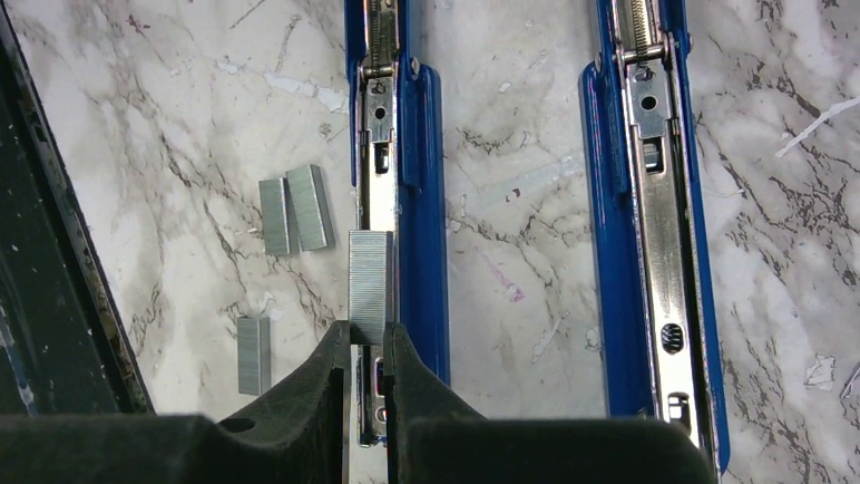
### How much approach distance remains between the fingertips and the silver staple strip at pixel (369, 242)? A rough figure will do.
Around 2 centimeters forward.

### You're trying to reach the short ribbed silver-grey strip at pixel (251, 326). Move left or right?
It's left for the short ribbed silver-grey strip at pixel (251, 326).

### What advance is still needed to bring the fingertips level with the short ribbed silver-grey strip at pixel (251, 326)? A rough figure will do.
About 4 centimeters along the axis.

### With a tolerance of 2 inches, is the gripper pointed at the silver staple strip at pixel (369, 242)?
yes

